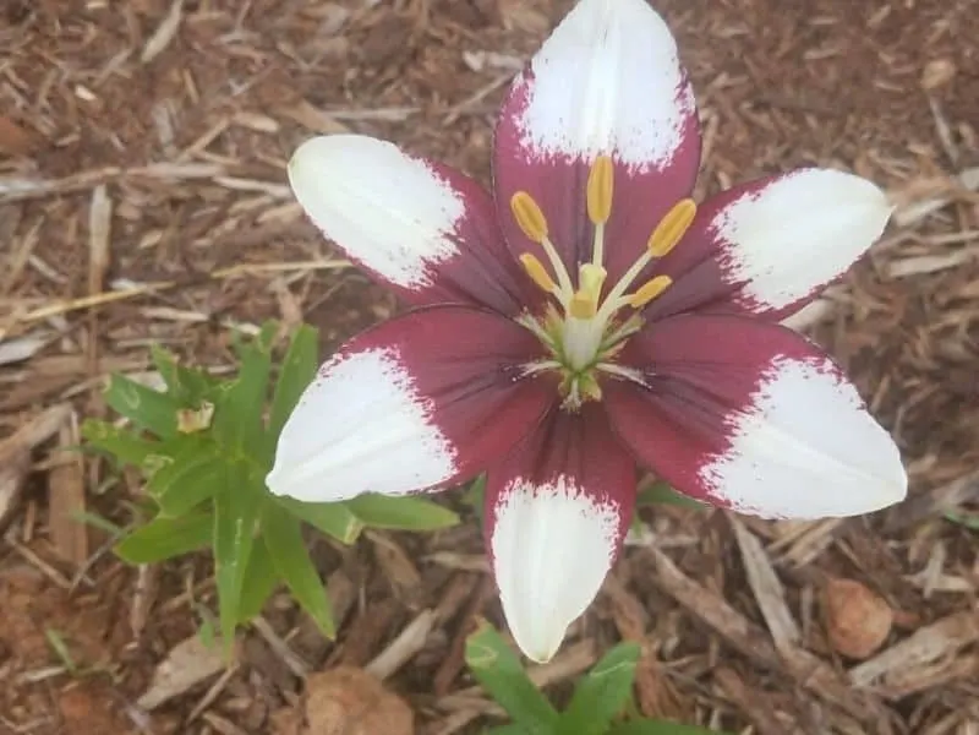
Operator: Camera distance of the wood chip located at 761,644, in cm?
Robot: Around 60.9 cm.
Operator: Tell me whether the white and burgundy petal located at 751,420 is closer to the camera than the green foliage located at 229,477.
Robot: Yes.
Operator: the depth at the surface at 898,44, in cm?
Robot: Around 68.8 cm.
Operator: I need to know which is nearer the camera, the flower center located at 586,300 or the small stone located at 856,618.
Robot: The flower center.
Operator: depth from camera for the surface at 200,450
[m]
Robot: Around 0.532 m.
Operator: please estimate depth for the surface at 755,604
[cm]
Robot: Around 61.6 cm.
